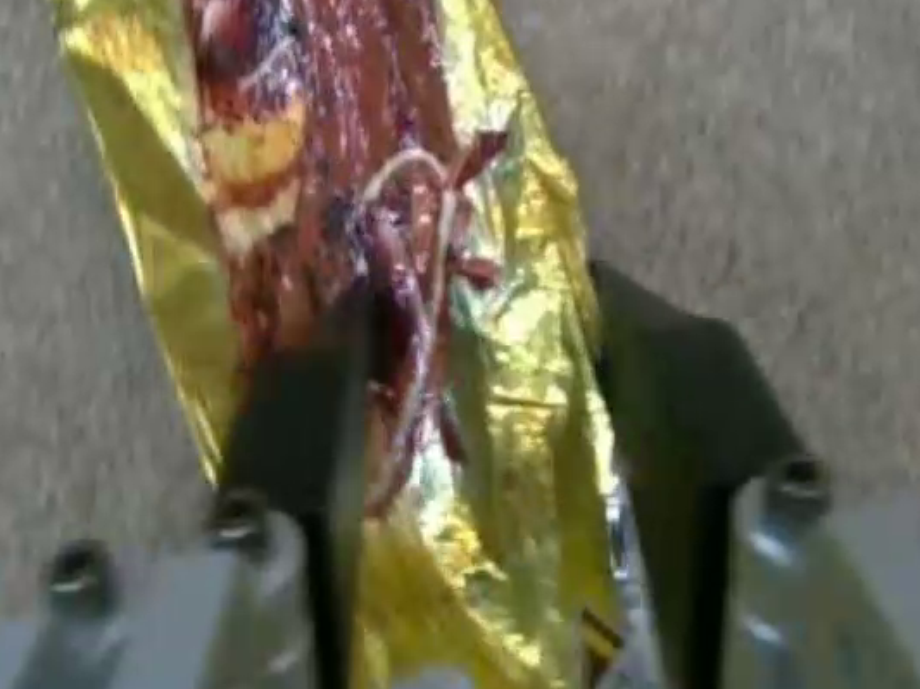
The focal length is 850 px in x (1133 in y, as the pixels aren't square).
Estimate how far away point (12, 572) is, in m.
0.130
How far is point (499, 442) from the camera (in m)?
0.111
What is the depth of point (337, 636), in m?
0.088
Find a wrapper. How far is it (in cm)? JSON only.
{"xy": [301, 82], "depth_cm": 12.4}
